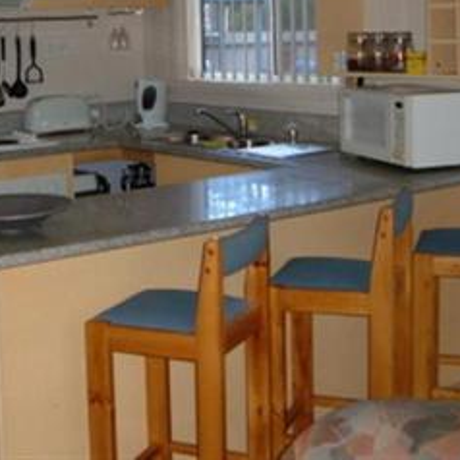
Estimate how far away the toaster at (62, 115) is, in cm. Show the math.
Endpoints: (23, 117), (92, 112)
Real size ≈ 37.0 cm
Size in the image = √((92 − 23)² + (117 − 112)²) = 69 px
Focal length ≈ 1050 px
Depth = focal length × real size / size in the image = 1050 × 37.0 / 69 = 563.0 cm
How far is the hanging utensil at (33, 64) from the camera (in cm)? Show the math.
Endpoints: (33, 34), (33, 85)
Real size ≈ 27.9 cm
Size in the image = 85 − 34 = 51 px
Depth = focal length × real size / size in the image = 1050 × 27.9 / 51 = 574.4 cm
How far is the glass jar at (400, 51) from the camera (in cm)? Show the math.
Endpoints: (398, 31), (398, 72)
Real size ≈ 17.4 cm
Size in the image = 72 − 31 = 41 px
Depth = focal length × real size / size in the image = 1050 × 17.4 / 41 = 445.6 cm
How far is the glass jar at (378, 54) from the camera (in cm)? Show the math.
Endpoints: (377, 31), (378, 71)
Real size ≈ 17.3 cm
Size in the image = √((378 − 377)² + (71 − 31)²) = 40 px
Depth = focal length × real size / size in the image = 1050 × 17.3 / 40 = 454.1 cm
